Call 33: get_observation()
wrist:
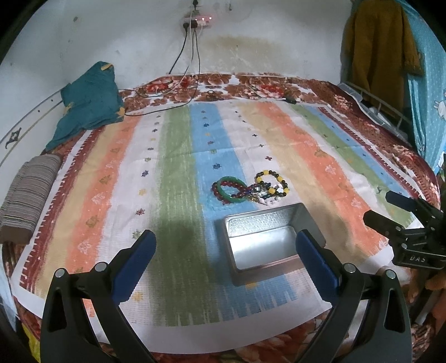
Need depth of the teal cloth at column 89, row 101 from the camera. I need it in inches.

Its depth is about 23.1 inches.

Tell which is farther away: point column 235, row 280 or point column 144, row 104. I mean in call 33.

Point column 144, row 104, it's more distant.

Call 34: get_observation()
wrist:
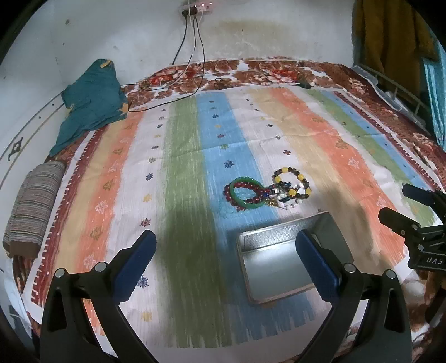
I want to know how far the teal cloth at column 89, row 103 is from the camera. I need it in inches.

22.2 inches or so.

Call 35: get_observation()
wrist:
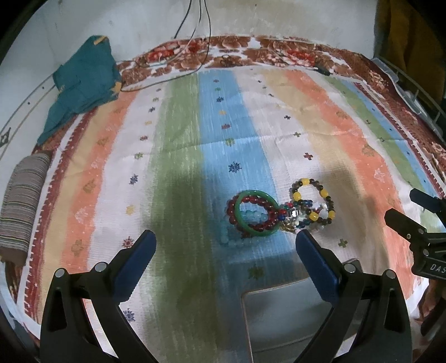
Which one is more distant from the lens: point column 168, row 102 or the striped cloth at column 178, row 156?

That would be point column 168, row 102.

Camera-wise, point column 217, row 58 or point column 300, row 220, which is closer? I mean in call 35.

Pretty sure it's point column 300, row 220.

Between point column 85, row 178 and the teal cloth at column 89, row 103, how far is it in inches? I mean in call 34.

Around 18.5 inches, point to point.

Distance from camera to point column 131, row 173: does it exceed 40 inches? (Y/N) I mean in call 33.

N

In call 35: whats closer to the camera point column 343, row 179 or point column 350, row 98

Point column 343, row 179 sits closer.

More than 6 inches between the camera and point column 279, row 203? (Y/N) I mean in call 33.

Y

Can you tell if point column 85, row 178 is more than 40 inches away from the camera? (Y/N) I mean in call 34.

N

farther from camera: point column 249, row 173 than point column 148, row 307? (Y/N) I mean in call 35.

Y

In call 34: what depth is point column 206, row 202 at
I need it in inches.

Looks like 12.6 inches.

